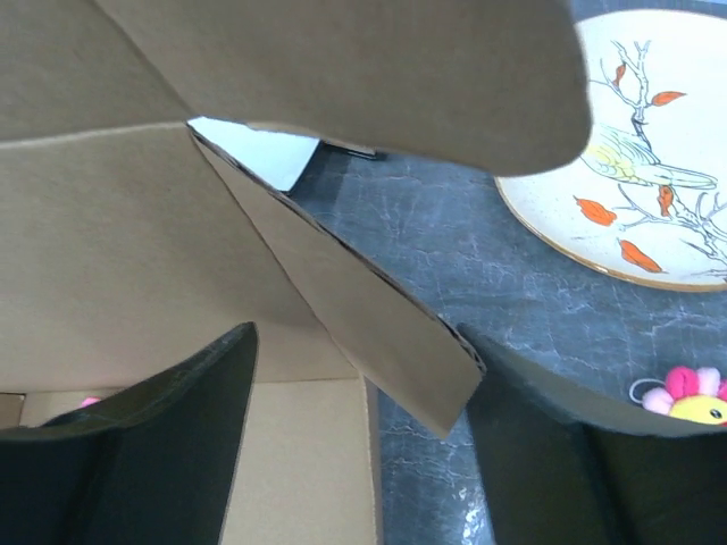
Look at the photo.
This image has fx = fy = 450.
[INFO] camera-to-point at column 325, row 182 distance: 33.7 cm
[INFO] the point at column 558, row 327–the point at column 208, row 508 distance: 24.0 cm
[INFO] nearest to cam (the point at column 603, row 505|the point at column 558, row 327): the point at column 603, row 505
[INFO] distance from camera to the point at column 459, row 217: 31.1 cm
